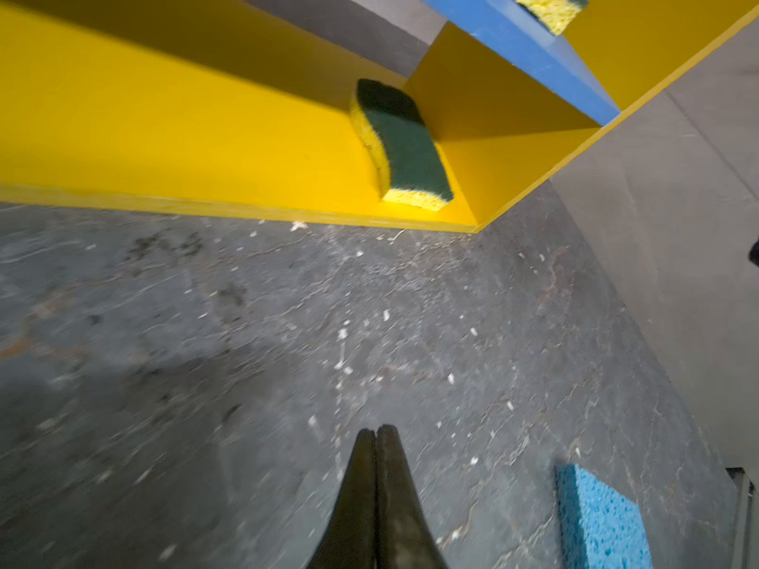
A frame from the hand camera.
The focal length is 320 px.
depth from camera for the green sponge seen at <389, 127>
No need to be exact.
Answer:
Roughly 0.26m.
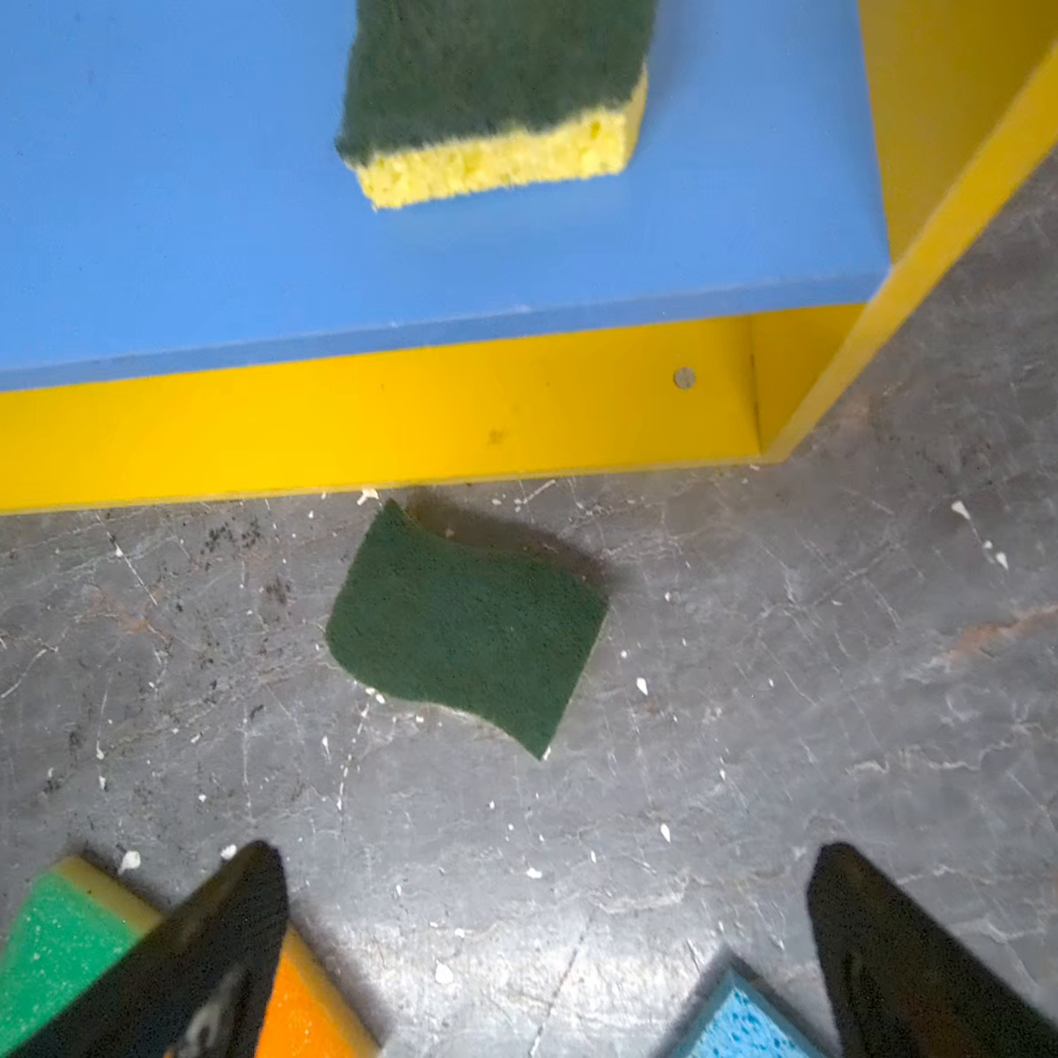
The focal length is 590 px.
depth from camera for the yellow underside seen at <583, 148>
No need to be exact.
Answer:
Roughly 0.13m.
